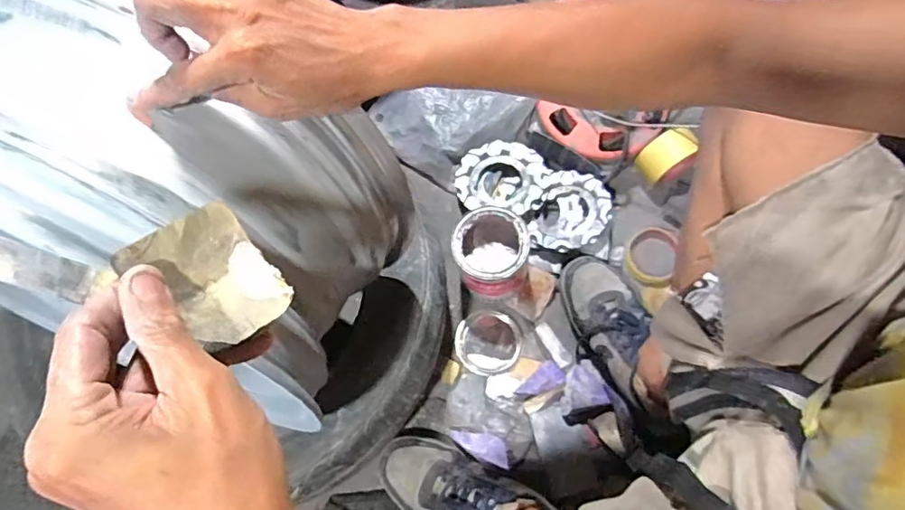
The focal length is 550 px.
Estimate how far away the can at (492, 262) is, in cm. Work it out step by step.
Edges: (490, 205), (490, 298)
Real size ≈ 13.7 cm
Size in pixels = 298 - 205 = 93 px
Distance = focal length × real size / size in pixels = 550 × 13.7 / 93 = 81.0 cm
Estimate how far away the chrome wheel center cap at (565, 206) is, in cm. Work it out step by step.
Edges: (528, 223), (609, 222)
Real size ≈ 13.1 cm
Size in pixels = √((609 - 528)² + (223 - 222)²) = 81 px
Distance = focal length × real size / size in pixels = 550 × 13.1 / 81 = 89.0 cm
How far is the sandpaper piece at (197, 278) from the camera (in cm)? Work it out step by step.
Edges: (161, 227), (250, 337)
Real size ≈ 6.5 cm
Size in pixels = √((250 - 161)² + (337 - 227)²) = 141 px
Distance = focal length × real size / size in pixels = 550 × 6.5 / 141 = 25.4 cm
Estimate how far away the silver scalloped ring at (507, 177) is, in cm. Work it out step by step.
Edges: (455, 171), (550, 171)
Real size ≈ 15.7 cm
Size in pixels = 550 - 455 = 95 px
Distance = focal length × real size / size in pixels = 550 × 15.7 / 95 = 90.9 cm
